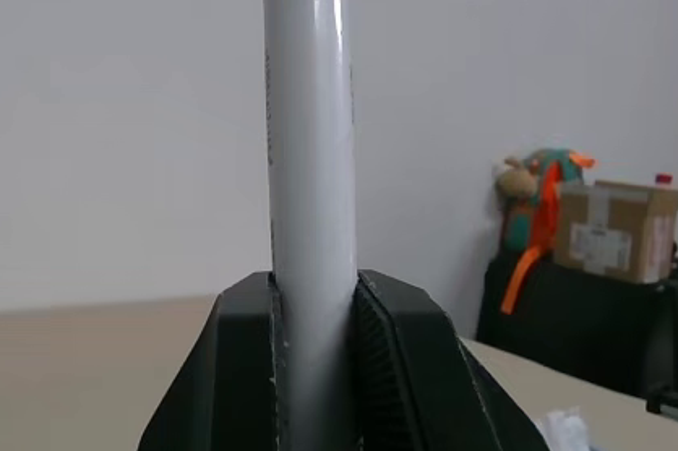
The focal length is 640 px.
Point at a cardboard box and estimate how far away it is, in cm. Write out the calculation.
Location: (617, 229)
Edges: (614, 276), (622, 184)
Size in the image = √((622 - 614)² + (276 - 184)²) = 92 px
Actual size ≈ 14.5 cm
Distance from the camera = focal length · actual size / size in the image = 640 · 14.5 / 92 = 100.9 cm
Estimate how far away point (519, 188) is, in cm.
113.7
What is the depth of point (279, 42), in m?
0.093
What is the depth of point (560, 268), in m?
1.099
